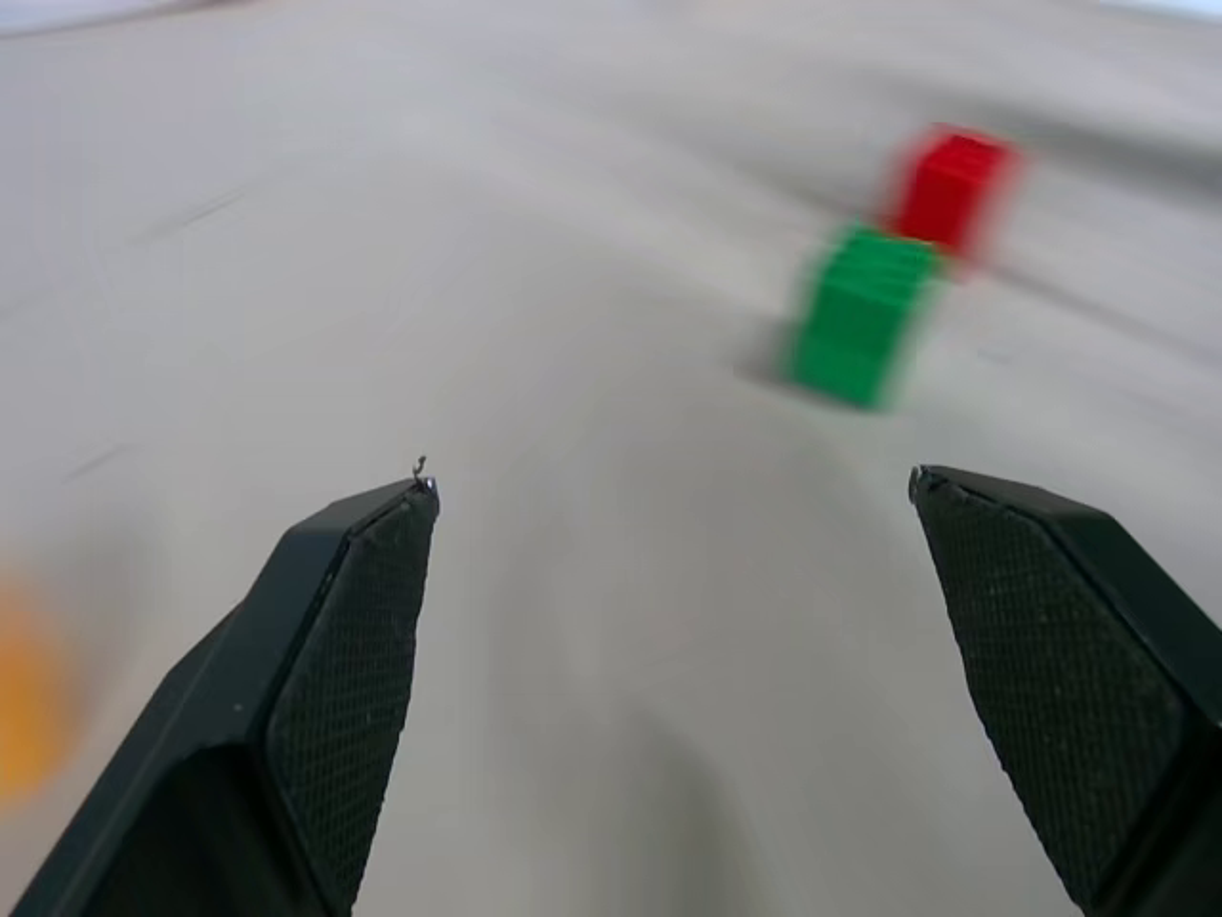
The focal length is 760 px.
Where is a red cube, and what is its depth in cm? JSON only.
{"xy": [957, 176], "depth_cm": 25.4}
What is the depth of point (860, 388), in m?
0.223
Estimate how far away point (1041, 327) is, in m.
0.259
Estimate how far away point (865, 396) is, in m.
0.223
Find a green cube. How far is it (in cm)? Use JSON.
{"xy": [867, 291], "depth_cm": 20.7}
